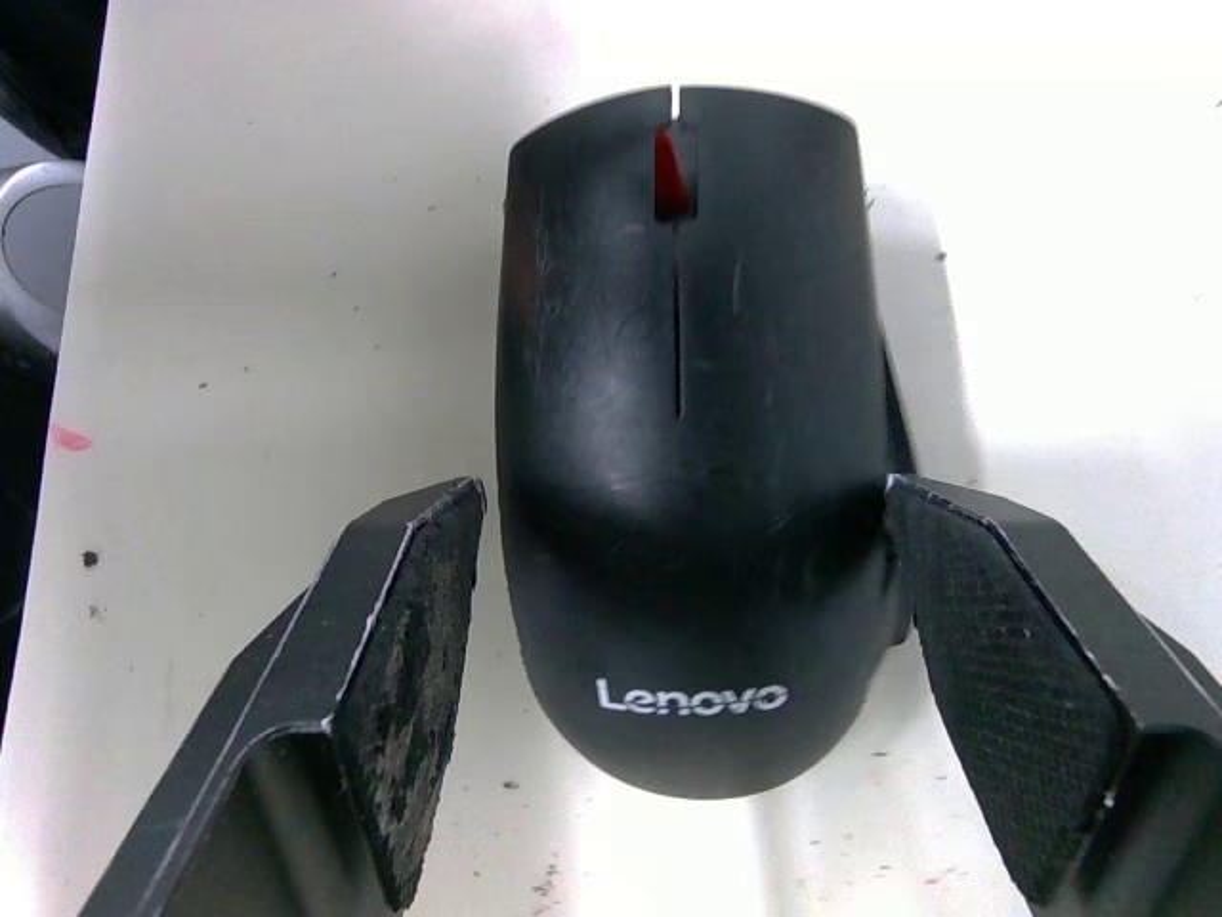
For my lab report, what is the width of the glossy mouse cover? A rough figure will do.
0.06m
